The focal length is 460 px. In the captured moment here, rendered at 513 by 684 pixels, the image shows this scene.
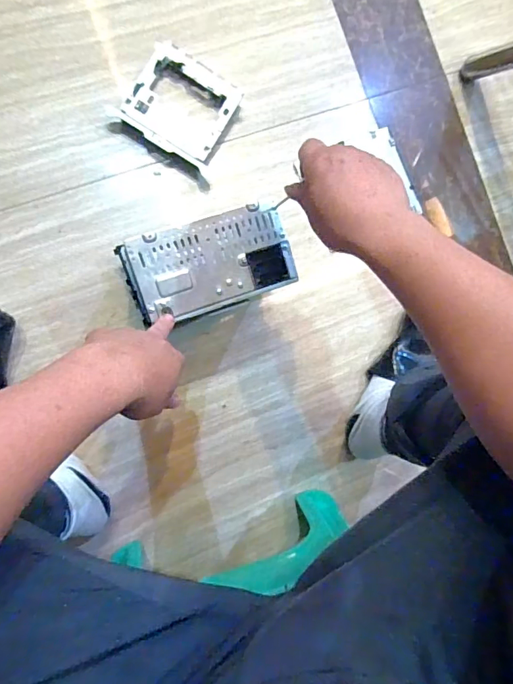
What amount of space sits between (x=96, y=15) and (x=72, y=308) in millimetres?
457

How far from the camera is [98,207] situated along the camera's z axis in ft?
2.26

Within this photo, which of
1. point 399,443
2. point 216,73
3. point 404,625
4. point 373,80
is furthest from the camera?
point 373,80

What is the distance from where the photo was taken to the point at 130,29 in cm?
71.3

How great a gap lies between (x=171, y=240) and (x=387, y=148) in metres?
0.46

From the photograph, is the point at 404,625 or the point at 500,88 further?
the point at 500,88

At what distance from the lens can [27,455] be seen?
0.27 meters

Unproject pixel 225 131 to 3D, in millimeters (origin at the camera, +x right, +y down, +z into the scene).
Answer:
(-47, -325, 707)

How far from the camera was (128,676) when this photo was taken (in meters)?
0.34

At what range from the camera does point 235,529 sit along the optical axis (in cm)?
69.9

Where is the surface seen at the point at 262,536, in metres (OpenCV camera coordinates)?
(0.010, 0.300, 0.706)

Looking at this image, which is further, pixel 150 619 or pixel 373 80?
pixel 373 80

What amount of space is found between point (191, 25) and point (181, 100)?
0.12 metres

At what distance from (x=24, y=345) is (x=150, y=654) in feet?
1.52

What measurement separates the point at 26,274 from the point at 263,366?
37.9 cm

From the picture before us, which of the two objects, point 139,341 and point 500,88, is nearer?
point 139,341

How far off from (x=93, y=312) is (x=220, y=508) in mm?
353

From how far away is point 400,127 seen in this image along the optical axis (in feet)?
2.53

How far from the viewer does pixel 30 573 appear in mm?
318

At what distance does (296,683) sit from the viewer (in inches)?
13.04

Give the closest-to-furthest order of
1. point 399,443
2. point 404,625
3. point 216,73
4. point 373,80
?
point 404,625 → point 399,443 → point 216,73 → point 373,80

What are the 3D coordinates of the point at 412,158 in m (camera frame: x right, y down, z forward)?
(0.263, -0.309, 0.769)

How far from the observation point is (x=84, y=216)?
0.69 m
